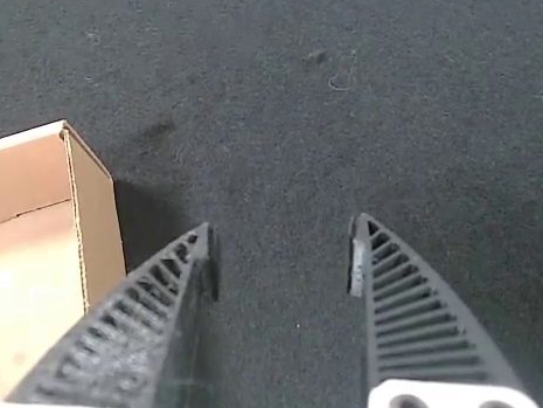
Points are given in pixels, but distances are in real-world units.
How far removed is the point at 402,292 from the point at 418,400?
27 mm

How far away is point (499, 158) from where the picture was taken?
0.762ft

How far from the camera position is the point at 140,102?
0.279 metres

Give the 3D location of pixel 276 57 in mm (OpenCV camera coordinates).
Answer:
(2, -77, 276)

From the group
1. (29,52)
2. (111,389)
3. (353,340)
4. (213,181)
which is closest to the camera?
(111,389)

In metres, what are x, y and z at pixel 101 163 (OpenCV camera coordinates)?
(-0.080, -0.019, 0.247)

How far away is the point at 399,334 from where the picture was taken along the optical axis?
0.327 feet

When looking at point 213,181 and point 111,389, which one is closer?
point 111,389

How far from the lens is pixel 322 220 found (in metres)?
0.233

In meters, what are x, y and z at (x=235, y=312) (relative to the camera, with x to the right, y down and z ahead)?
(-0.015, 0.045, 0.223)

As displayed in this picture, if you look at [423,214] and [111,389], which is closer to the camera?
[111,389]

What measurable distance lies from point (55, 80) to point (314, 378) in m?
0.213

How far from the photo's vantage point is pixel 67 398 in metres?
0.081

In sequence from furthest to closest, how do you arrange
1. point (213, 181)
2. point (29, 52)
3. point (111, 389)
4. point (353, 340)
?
point (29, 52) > point (213, 181) > point (353, 340) > point (111, 389)

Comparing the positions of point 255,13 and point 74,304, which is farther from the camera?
point 255,13

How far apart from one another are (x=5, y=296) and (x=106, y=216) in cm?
5.9

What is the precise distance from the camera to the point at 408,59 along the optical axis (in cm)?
26.2

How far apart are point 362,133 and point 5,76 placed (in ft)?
0.689

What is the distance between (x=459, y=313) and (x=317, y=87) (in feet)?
0.593

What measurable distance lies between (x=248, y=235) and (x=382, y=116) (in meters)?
0.085

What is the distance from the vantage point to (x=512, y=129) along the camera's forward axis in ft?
0.777

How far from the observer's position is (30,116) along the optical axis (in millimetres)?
288

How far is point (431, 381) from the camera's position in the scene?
0.089 meters
